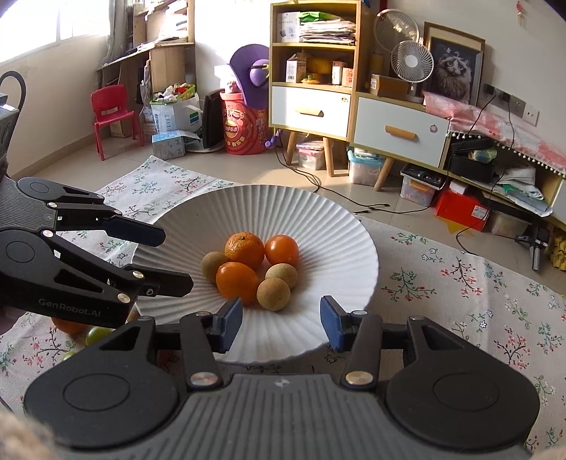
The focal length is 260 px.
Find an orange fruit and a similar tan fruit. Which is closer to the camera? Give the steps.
Orange fruit: at (244, 248), depth ≈ 22.3 cm
Similar tan fruit: at (274, 293), depth ≈ 18.6 cm
Depths: 18.6 < 22.3
Answer: similar tan fruit
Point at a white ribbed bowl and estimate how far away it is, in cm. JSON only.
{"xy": [336, 264], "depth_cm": 22.1}
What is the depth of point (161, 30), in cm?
139.5
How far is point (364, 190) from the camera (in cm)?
106.8
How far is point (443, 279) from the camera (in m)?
0.233
